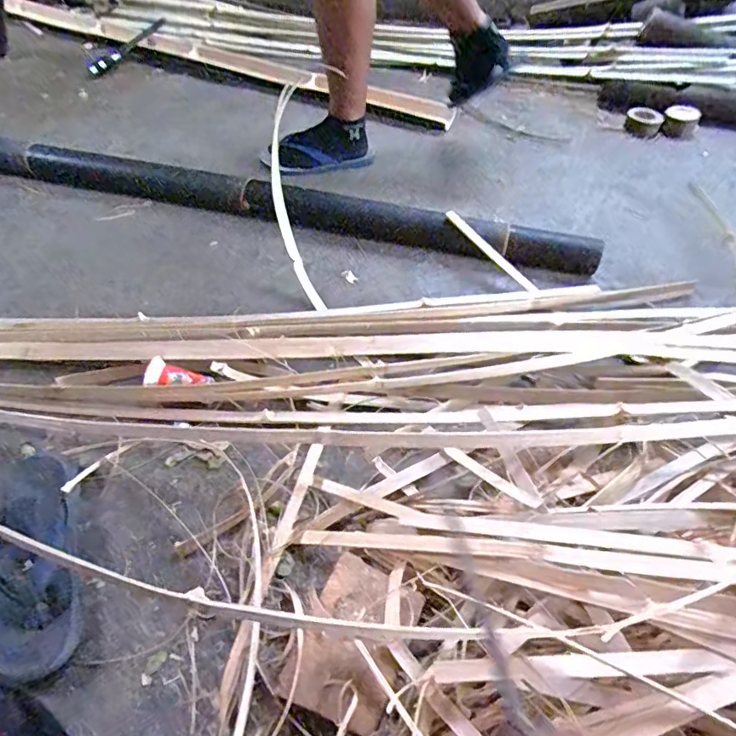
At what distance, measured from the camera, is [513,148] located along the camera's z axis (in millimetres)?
1307

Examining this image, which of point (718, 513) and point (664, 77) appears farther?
point (664, 77)

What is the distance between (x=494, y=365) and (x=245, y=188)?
644mm

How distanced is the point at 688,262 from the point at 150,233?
108.8 cm

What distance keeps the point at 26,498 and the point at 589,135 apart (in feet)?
4.656

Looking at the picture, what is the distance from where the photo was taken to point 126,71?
4.936 feet

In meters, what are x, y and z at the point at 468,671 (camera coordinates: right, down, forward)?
(0.102, 0.310, 0.518)

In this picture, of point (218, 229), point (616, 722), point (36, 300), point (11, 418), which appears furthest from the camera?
point (218, 229)

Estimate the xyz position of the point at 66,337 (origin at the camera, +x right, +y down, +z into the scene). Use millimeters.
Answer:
(-504, -50, 847)

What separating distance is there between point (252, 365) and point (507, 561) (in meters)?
0.465

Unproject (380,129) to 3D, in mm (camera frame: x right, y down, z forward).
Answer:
(28, -571, 1272)

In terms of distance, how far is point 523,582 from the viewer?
56.9 centimetres

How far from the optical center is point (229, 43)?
1579mm

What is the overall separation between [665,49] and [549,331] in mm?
1136

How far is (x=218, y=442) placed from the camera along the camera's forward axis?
2.417 ft

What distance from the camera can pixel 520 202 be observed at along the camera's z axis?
3.902 ft

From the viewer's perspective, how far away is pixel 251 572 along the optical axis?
63.3 centimetres

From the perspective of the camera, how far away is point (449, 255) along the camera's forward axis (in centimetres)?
105.3

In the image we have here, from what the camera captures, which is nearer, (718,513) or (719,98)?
(718,513)

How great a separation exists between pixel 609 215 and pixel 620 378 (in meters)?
0.497

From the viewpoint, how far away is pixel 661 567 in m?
0.537

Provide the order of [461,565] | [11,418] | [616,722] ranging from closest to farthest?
[616,722] < [461,565] < [11,418]

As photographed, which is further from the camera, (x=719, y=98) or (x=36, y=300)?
(x=719, y=98)
